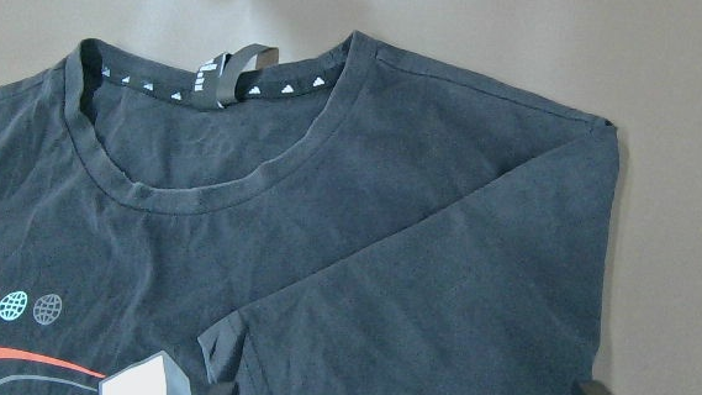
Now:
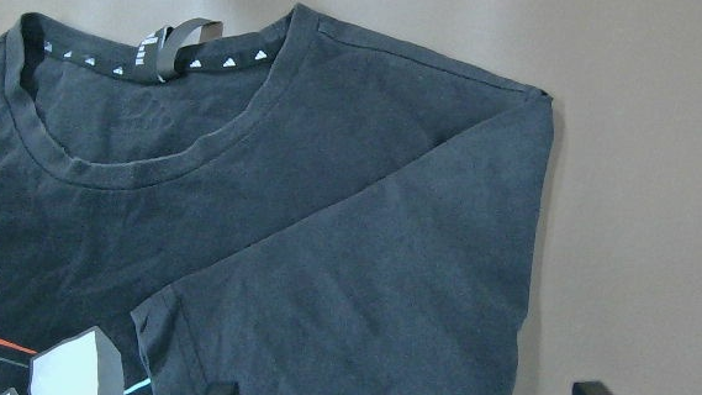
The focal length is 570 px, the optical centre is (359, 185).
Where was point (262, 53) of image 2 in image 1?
[320, 80]
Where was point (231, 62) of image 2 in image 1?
[289, 88]
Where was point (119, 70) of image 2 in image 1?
[177, 96]
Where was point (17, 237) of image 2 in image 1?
[82, 261]
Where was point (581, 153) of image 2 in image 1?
[647, 183]
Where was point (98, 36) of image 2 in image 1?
[155, 62]
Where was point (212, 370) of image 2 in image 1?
out of view
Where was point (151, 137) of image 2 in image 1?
[211, 163]
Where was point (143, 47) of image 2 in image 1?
[202, 73]
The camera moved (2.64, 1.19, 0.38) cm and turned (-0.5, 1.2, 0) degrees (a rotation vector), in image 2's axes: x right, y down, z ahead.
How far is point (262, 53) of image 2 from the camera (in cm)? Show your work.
In image 1: (320, 80)
Lens distortion: small
Without the rotation = (320, 80) rotated by (0.5, -1.2, 0) degrees = (308, 75)
Disparity in x = 308 − 262 = 46 px
Pixels from centre = 308 − 359 = -51 px
Depth = (focal length × move right − pixels from centre × move ahead) ÷ disparity = (570 × 2.64 − (-51) × 0.38) ÷ 46 = (1504.8 − (-19.38)) ÷ 46 = 1524.18 ÷ 46 = 33.1 cm
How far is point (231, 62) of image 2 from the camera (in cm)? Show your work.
In image 1: (289, 88)
Lens distortion: small
Without the rotation = (289, 88) rotated by (0.5, -1.2, 0) degrees = (277, 83)
Disparity in x = 277 − 231 = 46 px
Pixels from centre = 277 − 359 = -82 px
Depth = (focal length × move right − pixels from centre × move ahead) ÷ disparity = (570 × 2.64 − (-82) × 0.38) ÷ 46 = (1504.8 − (-31.16)) ÷ 46 = 1535.96 ÷ 46 = 33.4 cm
